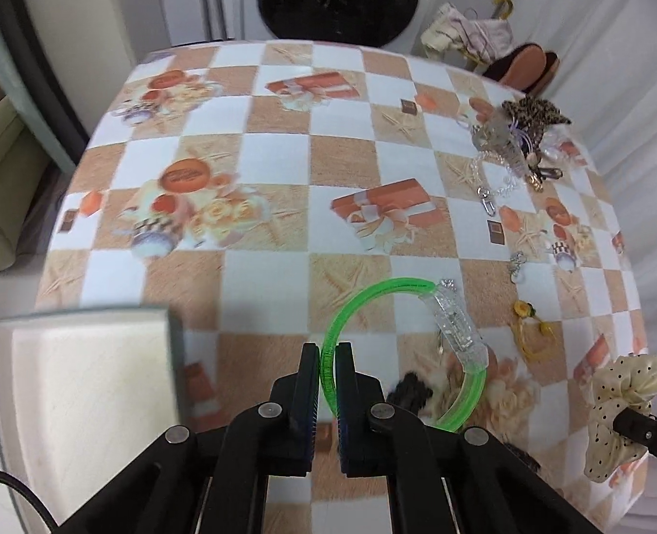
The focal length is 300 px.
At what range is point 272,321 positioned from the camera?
21.0 centimetres

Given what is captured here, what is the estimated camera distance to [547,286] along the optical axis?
0.838ft

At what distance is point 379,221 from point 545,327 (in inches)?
7.61

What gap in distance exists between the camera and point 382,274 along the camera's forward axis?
235 mm

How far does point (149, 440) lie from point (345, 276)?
0.197m

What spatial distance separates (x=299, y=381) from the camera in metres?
0.092

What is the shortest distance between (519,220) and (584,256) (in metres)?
0.126

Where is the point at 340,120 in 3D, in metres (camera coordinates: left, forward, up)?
(-0.013, 0.288, 0.154)

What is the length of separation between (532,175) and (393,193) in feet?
0.706

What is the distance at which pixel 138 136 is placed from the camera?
0.253 metres

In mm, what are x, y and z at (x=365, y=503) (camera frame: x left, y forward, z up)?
(-28, 168, -173)

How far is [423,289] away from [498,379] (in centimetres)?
15.2

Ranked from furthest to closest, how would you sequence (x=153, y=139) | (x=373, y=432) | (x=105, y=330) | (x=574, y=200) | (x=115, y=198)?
1. (x=574, y=200)
2. (x=153, y=139)
3. (x=115, y=198)
4. (x=105, y=330)
5. (x=373, y=432)

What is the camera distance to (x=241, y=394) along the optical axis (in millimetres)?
189

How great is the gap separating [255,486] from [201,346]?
0.539 ft

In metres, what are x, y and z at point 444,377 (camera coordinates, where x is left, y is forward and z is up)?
(-0.091, 0.210, -0.086)

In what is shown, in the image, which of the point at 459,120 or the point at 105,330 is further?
the point at 459,120

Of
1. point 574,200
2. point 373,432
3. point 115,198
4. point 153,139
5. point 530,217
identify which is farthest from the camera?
point 574,200

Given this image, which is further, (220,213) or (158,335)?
(220,213)

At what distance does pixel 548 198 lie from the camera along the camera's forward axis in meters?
0.303

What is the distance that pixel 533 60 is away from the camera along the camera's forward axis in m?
0.488

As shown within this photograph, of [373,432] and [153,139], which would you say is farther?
[153,139]

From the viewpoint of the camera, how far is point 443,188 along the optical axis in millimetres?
275
